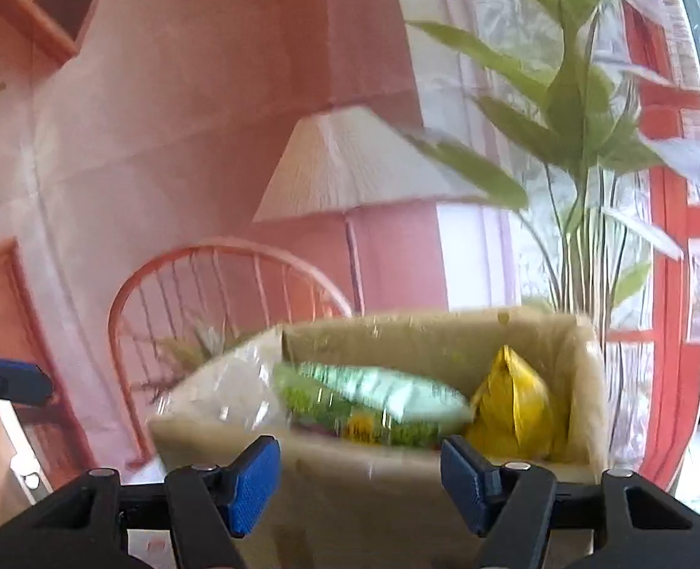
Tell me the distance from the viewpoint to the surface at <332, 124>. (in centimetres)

Around 52.5 cm.

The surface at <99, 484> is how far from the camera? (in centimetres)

The surface at <99, 484> sits about 7.7 cm away.

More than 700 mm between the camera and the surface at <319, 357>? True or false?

false

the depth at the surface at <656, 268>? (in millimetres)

Estimated at 507 mm.

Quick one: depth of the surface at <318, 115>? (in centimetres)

About 52.5 cm.

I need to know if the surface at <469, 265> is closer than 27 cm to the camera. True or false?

false

